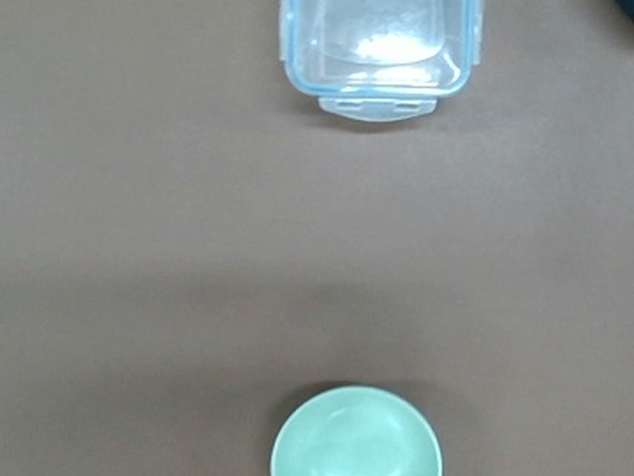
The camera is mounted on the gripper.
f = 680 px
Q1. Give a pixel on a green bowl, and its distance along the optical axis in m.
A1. (358, 469), 0.57 metres

